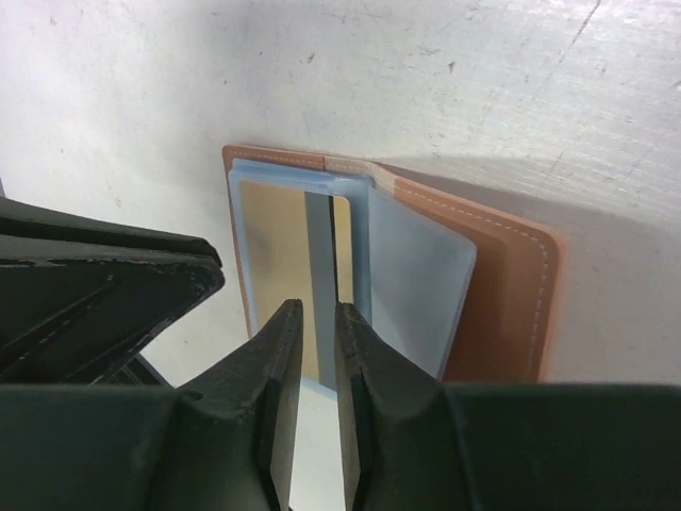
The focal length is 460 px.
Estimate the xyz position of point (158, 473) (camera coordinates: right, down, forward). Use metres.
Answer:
(-0.013, 0.015, 0.031)

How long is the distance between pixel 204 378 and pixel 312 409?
16.2 centimetres

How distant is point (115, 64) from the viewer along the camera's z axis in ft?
0.831

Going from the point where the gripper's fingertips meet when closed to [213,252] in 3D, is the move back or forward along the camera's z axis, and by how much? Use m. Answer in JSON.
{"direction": "forward", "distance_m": 0.026}

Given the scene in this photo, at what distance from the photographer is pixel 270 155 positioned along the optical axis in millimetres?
191

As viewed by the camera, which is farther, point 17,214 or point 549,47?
point 17,214

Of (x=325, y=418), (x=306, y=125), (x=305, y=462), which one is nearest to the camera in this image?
(x=306, y=125)

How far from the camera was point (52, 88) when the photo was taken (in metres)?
0.322

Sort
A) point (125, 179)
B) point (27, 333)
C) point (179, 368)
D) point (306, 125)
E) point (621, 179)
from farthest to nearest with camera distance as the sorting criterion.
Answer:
point (179, 368) > point (125, 179) > point (306, 125) > point (27, 333) > point (621, 179)

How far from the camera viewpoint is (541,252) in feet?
0.422

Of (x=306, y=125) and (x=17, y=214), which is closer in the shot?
(x=17, y=214)

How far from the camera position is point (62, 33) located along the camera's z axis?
28.4 cm

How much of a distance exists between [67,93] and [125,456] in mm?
351

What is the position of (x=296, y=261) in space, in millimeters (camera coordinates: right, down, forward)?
(-17, 2, 180)

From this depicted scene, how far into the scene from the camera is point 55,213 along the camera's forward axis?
15.6 centimetres

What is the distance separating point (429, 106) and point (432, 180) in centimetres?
2.2

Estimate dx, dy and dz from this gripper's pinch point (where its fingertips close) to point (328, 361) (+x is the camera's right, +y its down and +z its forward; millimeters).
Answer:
(2, 27, 45)

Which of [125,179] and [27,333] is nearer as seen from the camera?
[27,333]

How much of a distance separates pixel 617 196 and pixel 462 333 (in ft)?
0.206

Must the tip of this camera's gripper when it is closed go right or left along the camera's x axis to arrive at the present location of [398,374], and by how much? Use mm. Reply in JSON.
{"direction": "right", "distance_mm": 18}

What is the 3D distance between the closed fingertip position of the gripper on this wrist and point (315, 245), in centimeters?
3.1

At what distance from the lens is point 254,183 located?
0.177 metres

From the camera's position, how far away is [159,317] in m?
0.159

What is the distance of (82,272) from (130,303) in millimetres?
19

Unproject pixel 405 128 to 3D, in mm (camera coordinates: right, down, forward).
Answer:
(21, -40, 147)

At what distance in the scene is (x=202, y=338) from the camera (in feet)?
0.961

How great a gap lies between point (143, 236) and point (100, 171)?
0.623 feet
